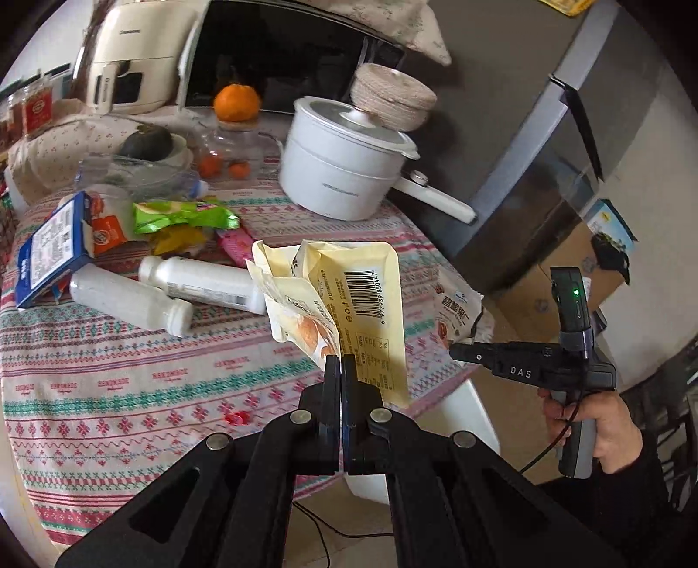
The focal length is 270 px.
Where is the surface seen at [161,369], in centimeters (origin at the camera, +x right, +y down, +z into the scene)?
(-19.9, 8.2, 24.0)

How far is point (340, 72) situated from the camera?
45.2cm

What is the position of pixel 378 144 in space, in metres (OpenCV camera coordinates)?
(0.058, -0.235, 0.372)

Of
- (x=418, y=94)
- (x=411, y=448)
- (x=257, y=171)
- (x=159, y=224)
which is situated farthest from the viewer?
(x=257, y=171)

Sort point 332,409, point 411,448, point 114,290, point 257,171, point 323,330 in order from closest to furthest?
point 411,448 < point 332,409 < point 323,330 < point 114,290 < point 257,171

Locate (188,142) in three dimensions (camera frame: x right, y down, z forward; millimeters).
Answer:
(-314, -312, 419)

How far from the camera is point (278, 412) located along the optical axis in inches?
10.50

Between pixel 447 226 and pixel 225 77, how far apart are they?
642 millimetres

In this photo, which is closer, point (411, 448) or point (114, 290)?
point (411, 448)

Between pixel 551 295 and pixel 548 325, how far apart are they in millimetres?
150

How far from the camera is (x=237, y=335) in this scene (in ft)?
1.000

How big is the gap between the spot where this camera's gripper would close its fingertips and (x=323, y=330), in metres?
0.021

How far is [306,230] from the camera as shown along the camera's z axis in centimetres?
46.9

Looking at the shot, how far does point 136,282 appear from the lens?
9.55 inches

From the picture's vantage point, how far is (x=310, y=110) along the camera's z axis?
0.374 m

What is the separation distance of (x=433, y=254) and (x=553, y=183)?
1.571 feet

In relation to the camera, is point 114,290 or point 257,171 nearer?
point 114,290

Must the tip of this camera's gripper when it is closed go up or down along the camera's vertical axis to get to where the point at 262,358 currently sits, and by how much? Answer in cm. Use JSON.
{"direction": "down", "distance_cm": 4.0}

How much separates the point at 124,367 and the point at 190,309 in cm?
10.9

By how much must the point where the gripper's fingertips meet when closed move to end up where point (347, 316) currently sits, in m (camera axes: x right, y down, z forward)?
(0.003, -0.023, 0.012)

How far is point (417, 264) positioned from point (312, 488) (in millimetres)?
438

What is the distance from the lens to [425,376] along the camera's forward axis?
367 mm

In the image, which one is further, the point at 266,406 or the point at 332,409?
the point at 266,406

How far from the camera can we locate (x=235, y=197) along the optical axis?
1.487 ft

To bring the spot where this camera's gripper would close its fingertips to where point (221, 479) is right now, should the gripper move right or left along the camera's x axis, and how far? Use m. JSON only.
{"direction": "left", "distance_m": 0.031}

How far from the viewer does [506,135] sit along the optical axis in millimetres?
457

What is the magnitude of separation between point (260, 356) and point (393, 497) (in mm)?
272
